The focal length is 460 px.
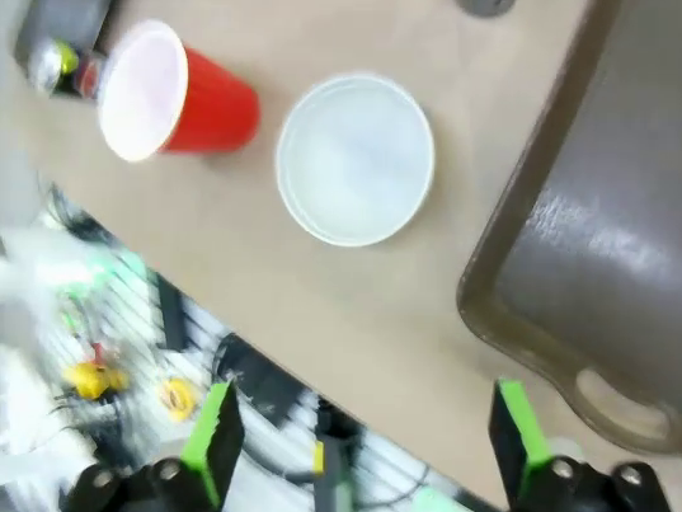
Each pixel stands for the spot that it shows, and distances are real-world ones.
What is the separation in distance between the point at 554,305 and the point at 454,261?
0.08 m

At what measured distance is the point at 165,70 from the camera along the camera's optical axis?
0.974 ft

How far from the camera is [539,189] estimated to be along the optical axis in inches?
11.23

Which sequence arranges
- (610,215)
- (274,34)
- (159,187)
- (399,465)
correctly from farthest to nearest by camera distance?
(399,465)
(159,187)
(274,34)
(610,215)

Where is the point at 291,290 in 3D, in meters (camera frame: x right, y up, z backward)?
(-0.042, -0.029, -0.385)

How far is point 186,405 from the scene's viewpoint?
65.0cm

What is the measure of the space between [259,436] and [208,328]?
0.551 feet

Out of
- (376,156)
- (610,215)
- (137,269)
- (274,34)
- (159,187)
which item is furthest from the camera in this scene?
(137,269)

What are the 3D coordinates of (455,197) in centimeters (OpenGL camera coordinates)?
(8.0, 4.1, -31.6)

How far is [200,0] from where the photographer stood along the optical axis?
40.6cm

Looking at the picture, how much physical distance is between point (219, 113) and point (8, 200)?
275.8 centimetres

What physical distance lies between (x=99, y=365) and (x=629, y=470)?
800 millimetres

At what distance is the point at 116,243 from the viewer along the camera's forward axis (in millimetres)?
705

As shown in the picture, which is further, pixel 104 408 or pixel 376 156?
pixel 104 408

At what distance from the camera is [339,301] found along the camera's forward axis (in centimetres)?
36.5

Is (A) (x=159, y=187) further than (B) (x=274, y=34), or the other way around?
(A) (x=159, y=187)

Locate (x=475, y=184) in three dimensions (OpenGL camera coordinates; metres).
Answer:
(0.093, 0.050, -0.308)

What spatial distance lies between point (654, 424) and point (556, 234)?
0.501ft

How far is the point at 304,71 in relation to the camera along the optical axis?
36.0 centimetres

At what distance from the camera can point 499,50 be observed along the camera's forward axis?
290 mm

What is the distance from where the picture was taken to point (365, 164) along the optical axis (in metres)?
0.34

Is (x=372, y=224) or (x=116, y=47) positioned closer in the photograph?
(x=372, y=224)

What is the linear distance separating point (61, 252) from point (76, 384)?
225mm
